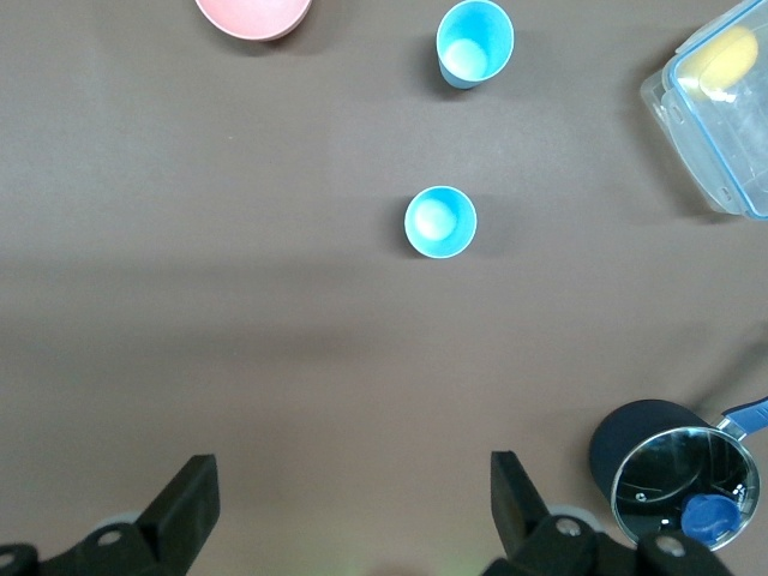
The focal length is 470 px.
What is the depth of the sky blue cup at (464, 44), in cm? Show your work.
Actual size ≈ 8.1 cm
Edge pixels: (437, 44), (513, 44)
Size in the image = 513 - 437 = 76 px
Distance from the camera = focal length * actual size / size in the image = 470 * 8.1 / 76 = 50.1 cm
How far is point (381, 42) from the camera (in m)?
0.536
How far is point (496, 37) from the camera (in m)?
0.509
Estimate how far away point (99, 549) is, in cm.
10.0
